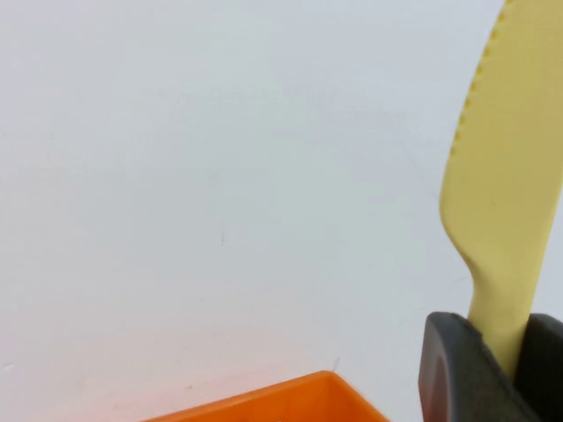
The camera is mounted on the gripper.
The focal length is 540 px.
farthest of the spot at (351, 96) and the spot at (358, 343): the spot at (358, 343)
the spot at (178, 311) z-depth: 352 mm
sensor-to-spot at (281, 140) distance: 349 mm
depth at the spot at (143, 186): 330 mm
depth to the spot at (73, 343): 334 mm
